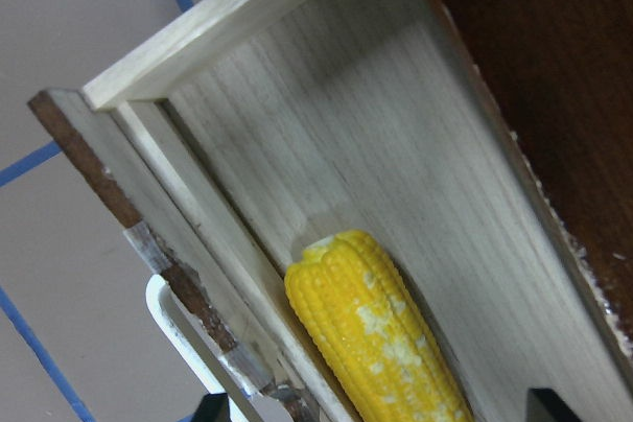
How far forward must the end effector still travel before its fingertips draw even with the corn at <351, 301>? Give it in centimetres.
5 cm
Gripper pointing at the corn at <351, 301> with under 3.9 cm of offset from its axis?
Yep
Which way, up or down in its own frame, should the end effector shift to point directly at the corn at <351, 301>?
Up
